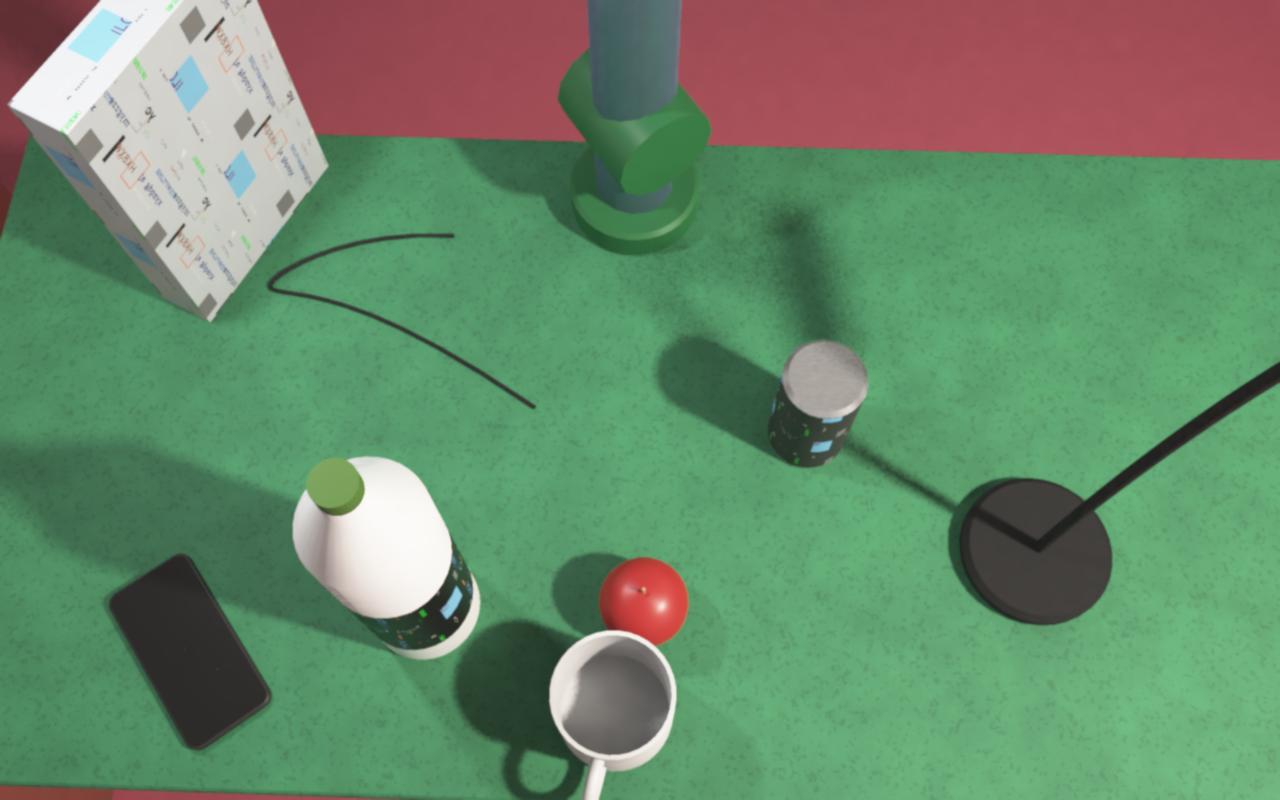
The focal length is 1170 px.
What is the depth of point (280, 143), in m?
1.024
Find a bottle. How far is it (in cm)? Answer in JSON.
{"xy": [386, 555], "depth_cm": 71.0}
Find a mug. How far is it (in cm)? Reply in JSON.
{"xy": [612, 703], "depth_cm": 91.9}
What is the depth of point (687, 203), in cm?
105.8
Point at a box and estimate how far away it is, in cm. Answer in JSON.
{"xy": [177, 137], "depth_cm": 89.4}
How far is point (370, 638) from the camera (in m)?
0.942
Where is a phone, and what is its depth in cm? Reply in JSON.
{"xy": [190, 651], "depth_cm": 93.0}
